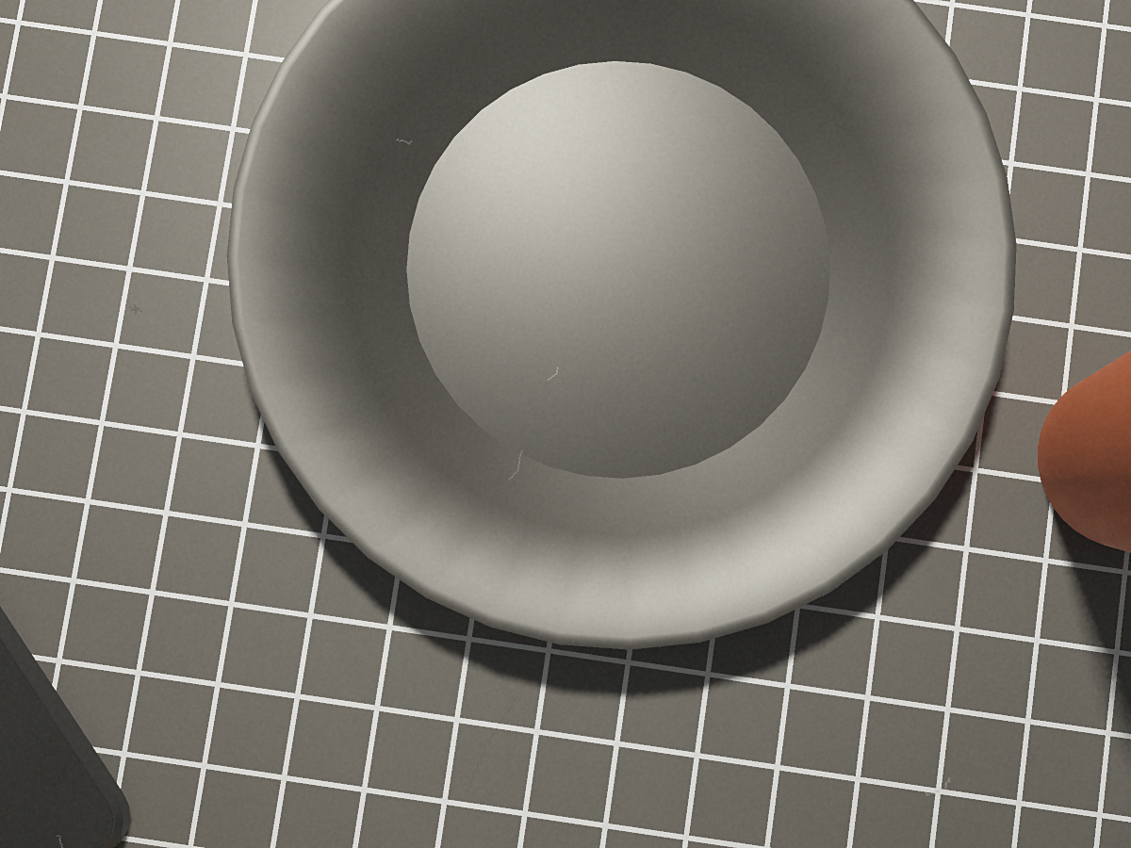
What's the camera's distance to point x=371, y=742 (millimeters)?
Approximately 324 millimeters.
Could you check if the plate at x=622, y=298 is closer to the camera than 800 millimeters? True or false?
True.
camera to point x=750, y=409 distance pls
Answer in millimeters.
Approximately 327 millimeters.
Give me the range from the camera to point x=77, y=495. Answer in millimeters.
Approximately 329 millimeters.
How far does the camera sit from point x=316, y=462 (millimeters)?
Approximately 308 millimeters.
